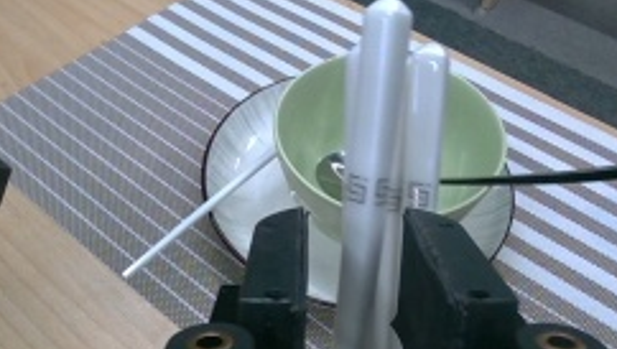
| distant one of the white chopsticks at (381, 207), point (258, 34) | point (258, 34) |
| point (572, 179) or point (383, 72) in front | point (383, 72) |
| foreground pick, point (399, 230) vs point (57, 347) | point (399, 230) |
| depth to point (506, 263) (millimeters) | 323 |
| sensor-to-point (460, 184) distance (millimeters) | 278 |
